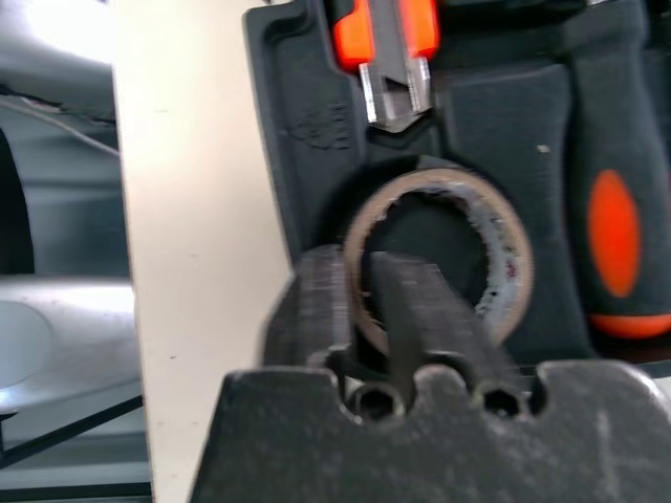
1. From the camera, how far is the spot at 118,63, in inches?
Around 5.5 in.
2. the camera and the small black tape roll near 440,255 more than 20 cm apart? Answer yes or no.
No.
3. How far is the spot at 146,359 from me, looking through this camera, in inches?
Around 5.4 in.
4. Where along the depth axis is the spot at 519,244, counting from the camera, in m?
Around 0.108 m.
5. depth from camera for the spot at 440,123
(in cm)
Around 11.6 cm.
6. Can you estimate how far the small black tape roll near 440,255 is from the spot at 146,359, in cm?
Around 10.0 cm.
